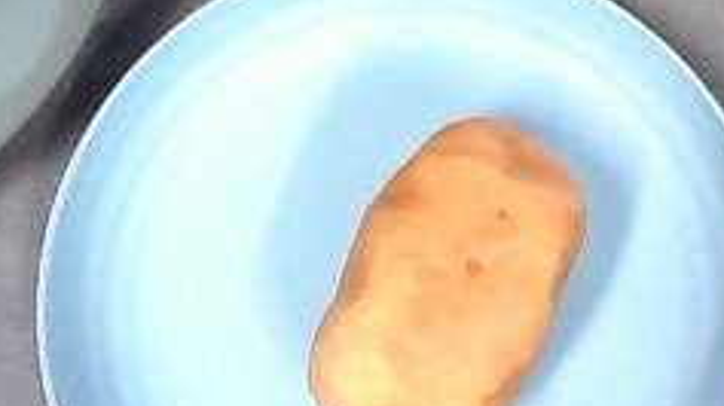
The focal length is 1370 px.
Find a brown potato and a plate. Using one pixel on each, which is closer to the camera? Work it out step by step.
Brown potato: at (468, 239), depth: about 34.0 cm
Plate: at (224, 175), depth: about 40.2 cm
Depths: 34.0 < 40.2
Answer: brown potato
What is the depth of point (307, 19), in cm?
40.4
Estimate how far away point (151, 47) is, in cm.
42.2
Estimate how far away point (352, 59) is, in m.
0.407
